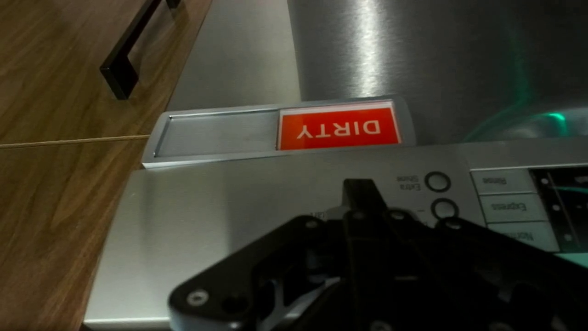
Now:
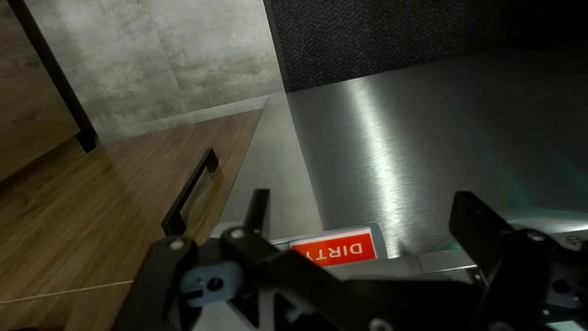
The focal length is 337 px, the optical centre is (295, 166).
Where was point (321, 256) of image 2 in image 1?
[324, 133]
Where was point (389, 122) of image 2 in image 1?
out of view
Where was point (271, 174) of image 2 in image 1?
[254, 16]
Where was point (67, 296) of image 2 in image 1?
out of view
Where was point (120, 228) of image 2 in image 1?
[49, 70]
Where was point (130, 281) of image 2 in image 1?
[62, 142]
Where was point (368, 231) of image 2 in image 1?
[389, 106]
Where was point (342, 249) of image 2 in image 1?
[352, 126]
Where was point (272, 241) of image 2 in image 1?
[255, 106]
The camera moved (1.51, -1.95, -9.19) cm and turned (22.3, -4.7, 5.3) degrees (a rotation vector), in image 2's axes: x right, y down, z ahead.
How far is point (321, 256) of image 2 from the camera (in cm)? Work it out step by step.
Same point in image 1: (324, 133)
Lens distortion: small
With the camera's turn undone = (324, 133) rotated by (-22.3, 4.7, -5.3) degrees = (357, 263)
Shift in x = 357 − 321 = 36 px
Pixels from centre = 357 − 295 = 62 px
Depth = (focal length × move right − pixels from centre × move ahead) / shift = (337 × 1.51 − 62 × (-9.19)) / 36 = (508.87 − (-569.78)) / 36 = 1078.65 / 36 = 30.0 cm
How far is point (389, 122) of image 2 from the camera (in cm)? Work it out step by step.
Same point in image 1: out of view, so can't triangulate
Depth by eye ≈ 55.7 cm
